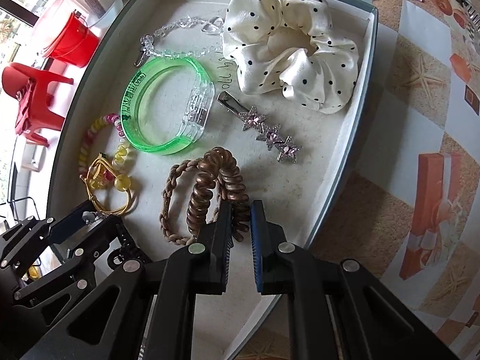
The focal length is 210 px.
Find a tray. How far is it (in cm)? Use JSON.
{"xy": [297, 195], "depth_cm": 12.7}
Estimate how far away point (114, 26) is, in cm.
14.6
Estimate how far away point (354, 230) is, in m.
0.12
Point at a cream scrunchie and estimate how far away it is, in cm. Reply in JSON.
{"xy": [261, 38], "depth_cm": 11.2}
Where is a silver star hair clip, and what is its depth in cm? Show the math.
Pixel: (253, 120)
Endpoints: (222, 92), (295, 157)
Apparent size = sqrt((295 - 222)^2 + (157 - 92)^2) = 98 px
Actual size ≈ 6.2 cm
Distance = focal length * actual size / apparent size = 210 * 6.2 / 98 = 13.3 cm
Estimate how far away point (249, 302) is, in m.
0.12
